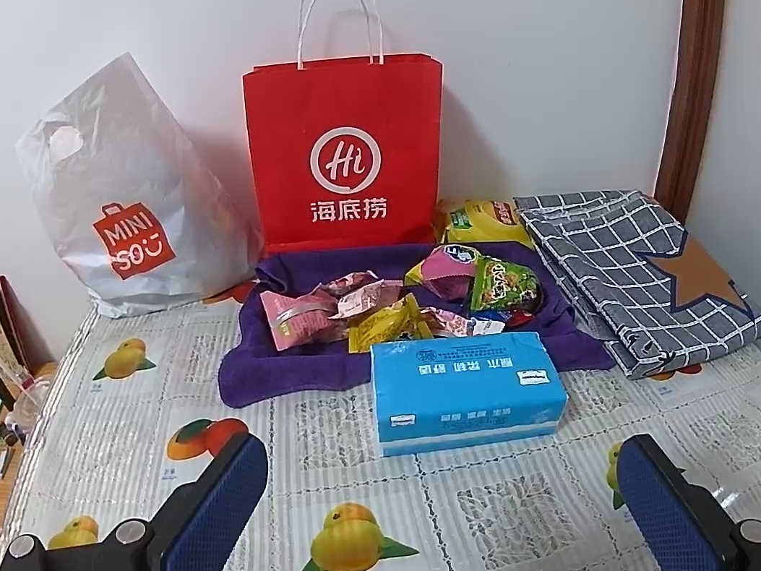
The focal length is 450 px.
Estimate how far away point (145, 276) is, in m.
0.46
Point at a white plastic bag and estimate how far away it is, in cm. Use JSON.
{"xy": [134, 214], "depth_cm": 41.2}
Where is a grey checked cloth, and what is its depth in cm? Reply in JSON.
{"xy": [592, 240], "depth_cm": 61.8}
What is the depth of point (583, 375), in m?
0.45
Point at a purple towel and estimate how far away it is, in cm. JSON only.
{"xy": [251, 374], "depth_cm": 38.8}
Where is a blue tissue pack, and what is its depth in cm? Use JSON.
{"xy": [456, 390], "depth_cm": 34.6}
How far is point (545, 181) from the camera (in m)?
0.71
